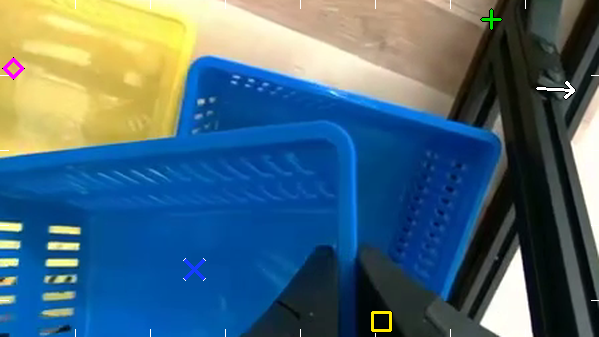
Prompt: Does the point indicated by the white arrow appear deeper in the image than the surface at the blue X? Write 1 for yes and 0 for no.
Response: 1

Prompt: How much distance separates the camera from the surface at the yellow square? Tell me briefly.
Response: Approximately 6.9 cm.

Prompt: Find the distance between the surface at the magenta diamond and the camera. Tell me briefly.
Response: Around 23.3 cm.

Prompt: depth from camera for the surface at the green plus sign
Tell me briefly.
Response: 26.2 cm, roughly.

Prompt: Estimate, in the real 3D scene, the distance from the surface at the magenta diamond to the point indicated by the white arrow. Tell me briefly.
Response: About 32.3 cm, straight-line.

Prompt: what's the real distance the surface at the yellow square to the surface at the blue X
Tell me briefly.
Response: 9.4 cm or so.

